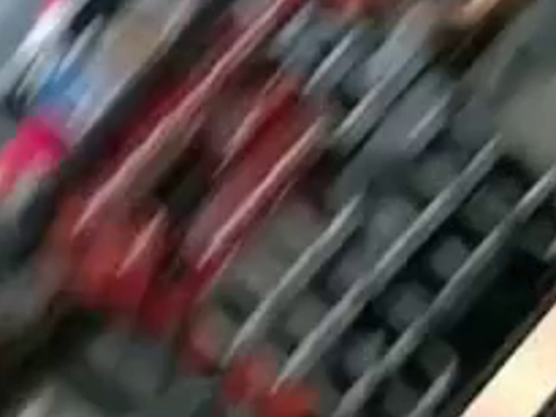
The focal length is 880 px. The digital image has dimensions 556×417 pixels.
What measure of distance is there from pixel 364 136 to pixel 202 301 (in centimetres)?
59.0

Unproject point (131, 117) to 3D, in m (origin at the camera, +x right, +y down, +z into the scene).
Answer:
(-0.344, -0.218, 2.219)

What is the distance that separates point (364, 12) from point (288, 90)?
0.268 m

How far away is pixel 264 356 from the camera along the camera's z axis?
2.241m

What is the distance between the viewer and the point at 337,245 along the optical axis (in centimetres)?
217.0

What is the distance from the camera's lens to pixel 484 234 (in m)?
2.173

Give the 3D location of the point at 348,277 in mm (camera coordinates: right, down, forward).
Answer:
(181, 173, 2175)

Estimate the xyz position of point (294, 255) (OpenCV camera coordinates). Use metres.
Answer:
(0.048, 0.120, 2.202)

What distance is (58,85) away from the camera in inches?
89.27

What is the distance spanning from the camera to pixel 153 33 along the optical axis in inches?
86.03

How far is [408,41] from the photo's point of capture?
2121 mm

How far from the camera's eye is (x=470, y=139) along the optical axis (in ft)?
7.103

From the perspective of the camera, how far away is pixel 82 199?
89.56 inches

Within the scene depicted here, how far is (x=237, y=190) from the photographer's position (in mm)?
2200

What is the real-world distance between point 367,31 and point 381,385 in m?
0.884

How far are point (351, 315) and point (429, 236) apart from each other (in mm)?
280
